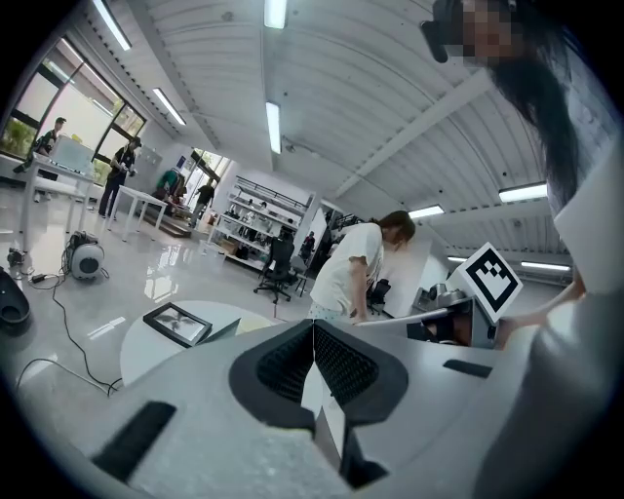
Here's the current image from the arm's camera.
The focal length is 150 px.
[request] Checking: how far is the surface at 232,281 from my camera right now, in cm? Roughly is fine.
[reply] about 234 centimetres
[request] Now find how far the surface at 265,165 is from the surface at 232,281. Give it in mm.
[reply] about 3290 millimetres
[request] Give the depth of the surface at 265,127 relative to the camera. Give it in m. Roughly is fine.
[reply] about 2.31 metres
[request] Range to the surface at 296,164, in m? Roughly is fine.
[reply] about 3.34 metres
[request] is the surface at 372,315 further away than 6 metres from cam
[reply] no
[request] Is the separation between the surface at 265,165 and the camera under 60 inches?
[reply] no
